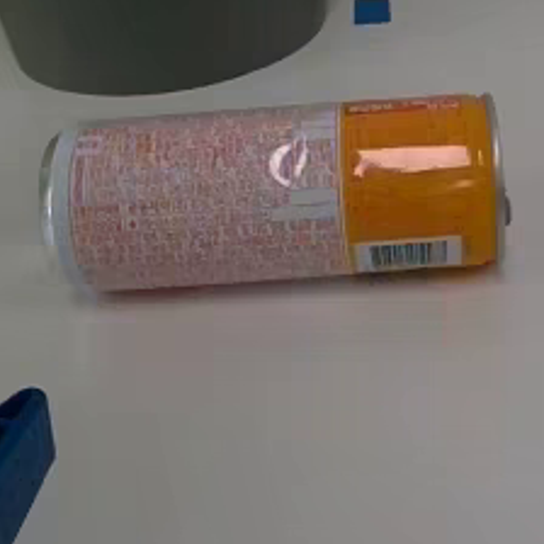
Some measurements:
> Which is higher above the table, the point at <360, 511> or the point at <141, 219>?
The point at <141, 219>.
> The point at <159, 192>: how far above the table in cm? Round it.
4 cm.
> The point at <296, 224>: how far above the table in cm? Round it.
3 cm.
